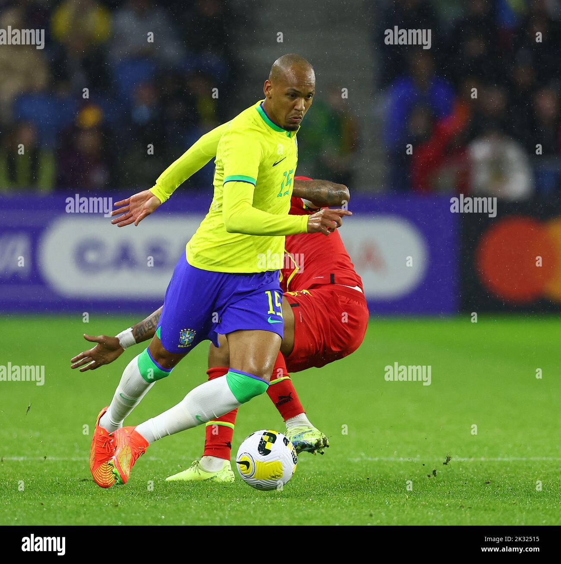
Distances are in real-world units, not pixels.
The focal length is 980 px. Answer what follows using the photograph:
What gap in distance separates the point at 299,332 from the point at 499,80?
9.04m

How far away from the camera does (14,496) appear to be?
4457mm

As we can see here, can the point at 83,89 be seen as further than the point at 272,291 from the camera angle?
Yes

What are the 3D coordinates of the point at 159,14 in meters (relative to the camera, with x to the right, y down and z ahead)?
(-1.69, -3.72, 13.63)

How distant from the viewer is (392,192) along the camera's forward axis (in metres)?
12.4

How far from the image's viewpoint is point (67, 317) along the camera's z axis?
11.5m

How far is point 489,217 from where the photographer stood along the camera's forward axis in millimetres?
11719

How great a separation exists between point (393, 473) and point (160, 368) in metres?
1.41

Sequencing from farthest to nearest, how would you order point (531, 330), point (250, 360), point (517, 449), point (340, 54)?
point (340, 54), point (531, 330), point (517, 449), point (250, 360)

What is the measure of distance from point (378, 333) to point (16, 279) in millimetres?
4240

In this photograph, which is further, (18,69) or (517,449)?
(18,69)

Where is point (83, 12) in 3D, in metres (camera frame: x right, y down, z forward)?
(-2.74, -3.75, 13.66)

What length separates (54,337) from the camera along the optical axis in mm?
10539

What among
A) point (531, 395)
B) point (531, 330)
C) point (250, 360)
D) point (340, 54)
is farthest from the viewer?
point (340, 54)

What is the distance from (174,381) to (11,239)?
3768 millimetres

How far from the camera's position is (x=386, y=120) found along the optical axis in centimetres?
1339

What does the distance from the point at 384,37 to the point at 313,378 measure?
6685 millimetres

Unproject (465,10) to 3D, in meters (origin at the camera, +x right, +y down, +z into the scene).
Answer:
(2.61, -3.83, 13.84)

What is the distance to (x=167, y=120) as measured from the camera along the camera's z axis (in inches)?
509

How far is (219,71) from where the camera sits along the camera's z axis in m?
13.7

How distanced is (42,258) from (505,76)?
6.69 m

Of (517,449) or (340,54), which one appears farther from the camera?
(340,54)

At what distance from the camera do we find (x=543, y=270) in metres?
11.7
